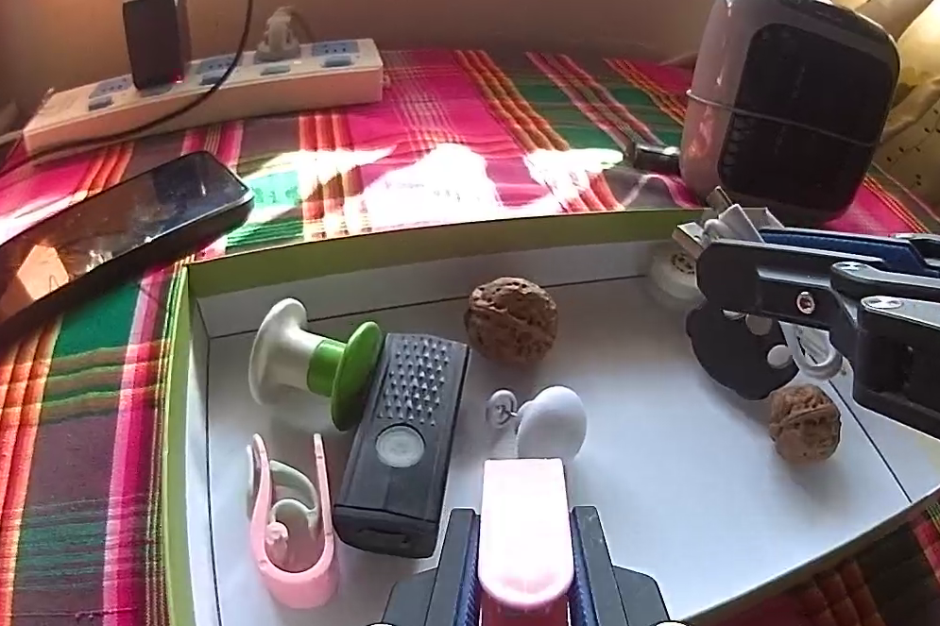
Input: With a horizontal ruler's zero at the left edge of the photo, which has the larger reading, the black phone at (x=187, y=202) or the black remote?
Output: the black remote
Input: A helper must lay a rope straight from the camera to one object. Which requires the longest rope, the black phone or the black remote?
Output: the black phone
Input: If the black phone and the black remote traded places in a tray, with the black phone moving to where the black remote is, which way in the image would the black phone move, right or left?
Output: right
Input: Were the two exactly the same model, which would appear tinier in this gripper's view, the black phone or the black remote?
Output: the black phone
